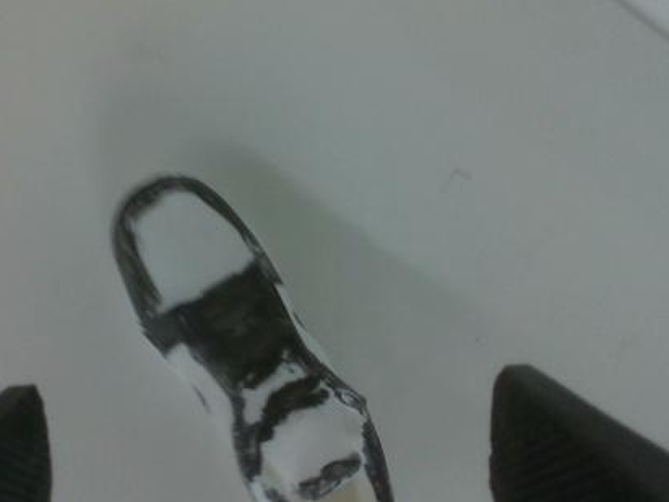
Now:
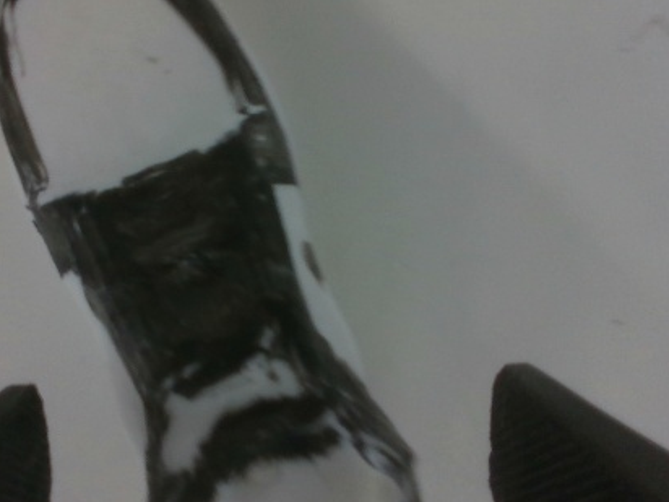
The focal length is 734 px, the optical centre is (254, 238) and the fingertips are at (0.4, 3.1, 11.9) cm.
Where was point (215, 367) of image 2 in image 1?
[262, 373]
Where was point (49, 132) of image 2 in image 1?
[160, 276]
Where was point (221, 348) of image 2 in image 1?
[264, 363]
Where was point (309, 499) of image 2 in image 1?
[319, 426]
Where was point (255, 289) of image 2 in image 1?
[275, 333]
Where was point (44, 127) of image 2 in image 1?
[157, 274]
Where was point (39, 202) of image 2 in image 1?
[158, 311]
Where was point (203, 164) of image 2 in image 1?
[239, 279]
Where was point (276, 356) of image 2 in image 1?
[291, 361]
